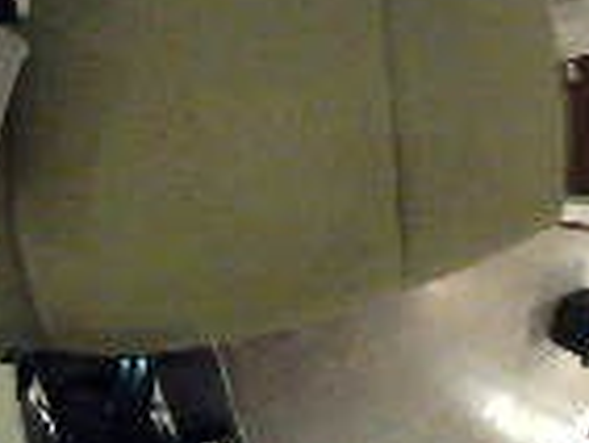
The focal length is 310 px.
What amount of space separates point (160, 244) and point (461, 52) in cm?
58.8

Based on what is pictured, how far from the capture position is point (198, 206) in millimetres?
398

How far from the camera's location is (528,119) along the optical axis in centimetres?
55.8

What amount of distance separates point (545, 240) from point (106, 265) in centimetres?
188.0

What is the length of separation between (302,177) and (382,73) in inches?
8.07

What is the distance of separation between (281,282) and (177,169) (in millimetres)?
208

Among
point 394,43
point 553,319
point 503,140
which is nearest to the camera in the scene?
point 394,43

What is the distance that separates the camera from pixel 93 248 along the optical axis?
375 mm

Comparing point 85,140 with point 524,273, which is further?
point 524,273

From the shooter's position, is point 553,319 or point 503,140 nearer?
point 503,140

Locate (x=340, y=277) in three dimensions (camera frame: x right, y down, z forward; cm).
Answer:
(6.8, 8.8, 48.8)

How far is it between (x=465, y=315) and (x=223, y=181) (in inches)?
51.78

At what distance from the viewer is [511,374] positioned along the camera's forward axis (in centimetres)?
154.8

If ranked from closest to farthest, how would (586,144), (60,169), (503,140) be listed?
(60,169) < (503,140) < (586,144)

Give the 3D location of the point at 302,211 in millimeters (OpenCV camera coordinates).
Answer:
(11, -14, 441)

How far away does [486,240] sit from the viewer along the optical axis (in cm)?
58.0

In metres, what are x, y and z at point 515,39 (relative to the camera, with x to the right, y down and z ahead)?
(0.494, -0.379, 0.507)

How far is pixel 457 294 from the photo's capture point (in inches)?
49.27

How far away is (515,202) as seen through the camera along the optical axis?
0.59m

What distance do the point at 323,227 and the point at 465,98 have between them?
0.35 meters

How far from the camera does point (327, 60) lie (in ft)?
1.32

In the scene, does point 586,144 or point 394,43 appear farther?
point 586,144

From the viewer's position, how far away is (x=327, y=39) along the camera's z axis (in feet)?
1.29
